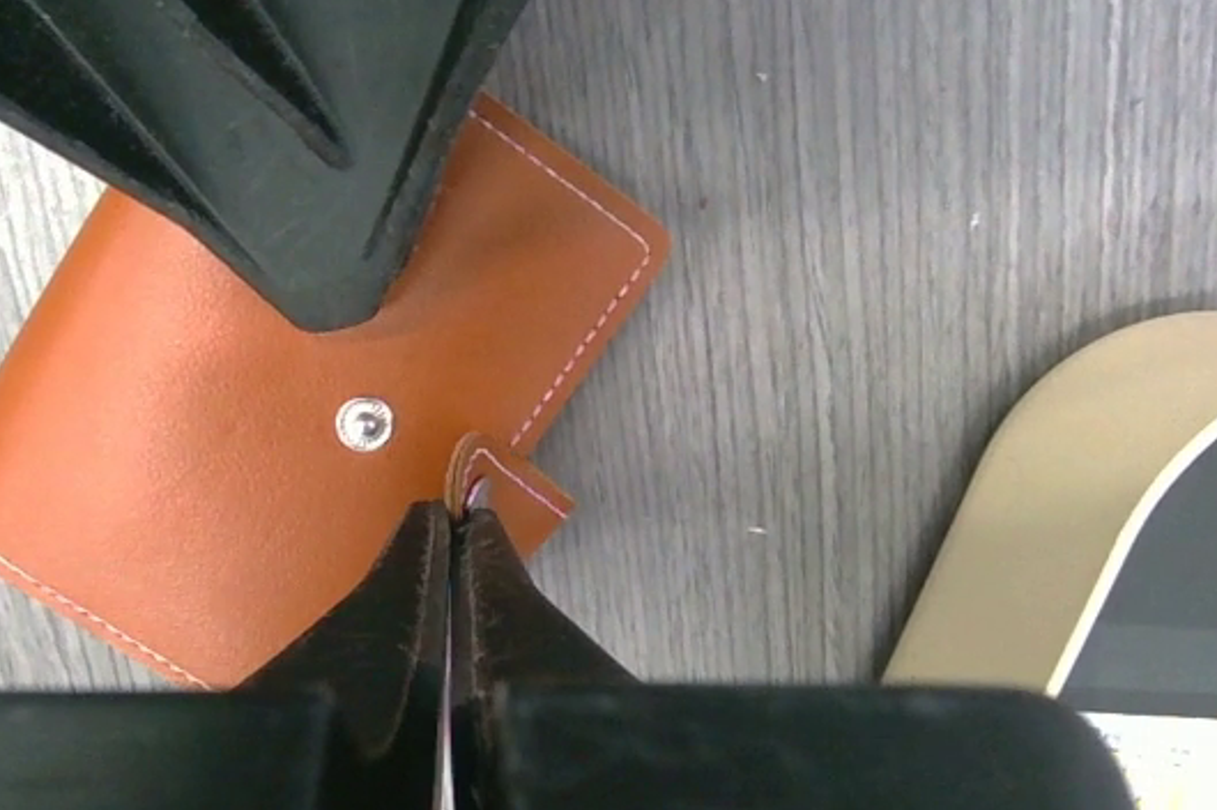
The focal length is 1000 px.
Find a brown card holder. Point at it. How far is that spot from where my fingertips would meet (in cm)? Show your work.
Where the fingertips would meet: pixel (446, 529), depth ≈ 14.9 cm
Brown card holder: pixel (157, 488), depth ≈ 15.1 cm
Forward = object depth − fingertip depth = 15.1 − 14.9 = 0.2 cm
Right of the fingertips ≈ -4.4 cm
Down from the fingertips ≈ -0.6 cm
Total distance = √(forward² + right² + down²) = √(0.2² + (-4.4)² + (-0.6)²) = 4.4 cm
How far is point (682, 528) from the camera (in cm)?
18.3
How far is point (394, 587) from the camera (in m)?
0.11
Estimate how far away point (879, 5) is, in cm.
15.9
